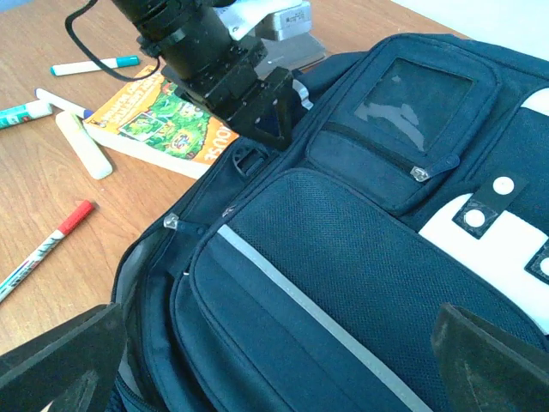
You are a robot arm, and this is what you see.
Q: Could you estimate how far the book is from the camera? Answer in inches.
A: 15.3
Q: How far do I shift left or right to line up with the book? Answer in inches. Use signs: + is right.
A: -6.2
